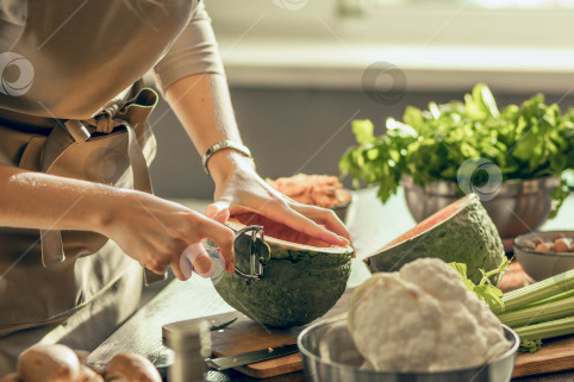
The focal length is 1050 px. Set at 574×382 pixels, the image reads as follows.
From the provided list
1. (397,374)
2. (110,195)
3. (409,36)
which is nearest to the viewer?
(397,374)

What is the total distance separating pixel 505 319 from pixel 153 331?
0.49 metres

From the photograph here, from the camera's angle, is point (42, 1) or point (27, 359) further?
point (42, 1)

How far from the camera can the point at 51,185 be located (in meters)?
1.43

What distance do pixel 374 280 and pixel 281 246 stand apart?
0.88 feet

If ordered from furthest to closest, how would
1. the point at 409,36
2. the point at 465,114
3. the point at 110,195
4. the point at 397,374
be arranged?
1. the point at 409,36
2. the point at 465,114
3. the point at 110,195
4. the point at 397,374

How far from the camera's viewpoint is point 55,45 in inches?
59.7

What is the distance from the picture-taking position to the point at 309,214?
157 cm

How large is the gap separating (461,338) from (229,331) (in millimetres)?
458

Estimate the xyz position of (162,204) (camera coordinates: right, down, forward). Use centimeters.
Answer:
(-16, 2, 139)

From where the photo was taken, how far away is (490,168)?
1818 mm

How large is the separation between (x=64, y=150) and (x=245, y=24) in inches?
80.8

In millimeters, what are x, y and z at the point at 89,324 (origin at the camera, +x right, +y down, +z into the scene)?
(-336, 227, 1789)

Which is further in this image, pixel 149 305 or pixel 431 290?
pixel 149 305

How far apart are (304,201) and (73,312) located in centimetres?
45

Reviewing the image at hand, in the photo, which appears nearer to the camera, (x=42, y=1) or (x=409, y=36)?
(x=42, y=1)

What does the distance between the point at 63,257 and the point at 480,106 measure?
2.69 ft

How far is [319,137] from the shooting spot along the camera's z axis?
10.9 feet

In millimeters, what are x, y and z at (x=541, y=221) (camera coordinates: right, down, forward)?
(446, 54, 1854)

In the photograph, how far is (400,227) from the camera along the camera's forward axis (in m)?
2.01

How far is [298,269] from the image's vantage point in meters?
1.37

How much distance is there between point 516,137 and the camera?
185 cm

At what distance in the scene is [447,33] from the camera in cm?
347
